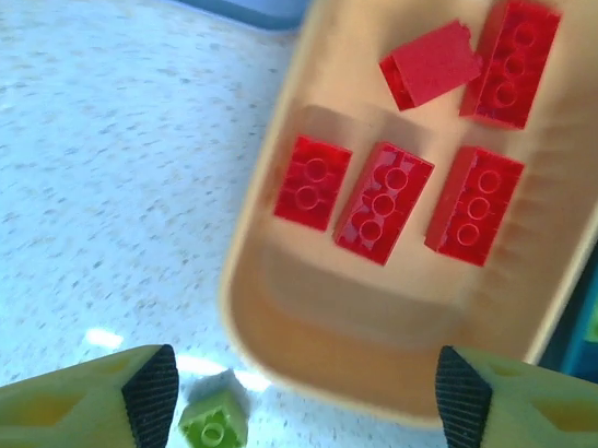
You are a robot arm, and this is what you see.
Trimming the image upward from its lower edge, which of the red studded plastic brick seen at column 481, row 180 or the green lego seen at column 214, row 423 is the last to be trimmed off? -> the red studded plastic brick
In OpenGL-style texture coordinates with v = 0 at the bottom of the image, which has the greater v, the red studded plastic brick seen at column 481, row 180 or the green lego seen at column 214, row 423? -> the red studded plastic brick
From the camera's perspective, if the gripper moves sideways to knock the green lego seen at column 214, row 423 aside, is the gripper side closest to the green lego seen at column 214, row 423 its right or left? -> left
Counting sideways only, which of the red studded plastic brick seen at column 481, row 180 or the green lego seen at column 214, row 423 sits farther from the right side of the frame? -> the green lego
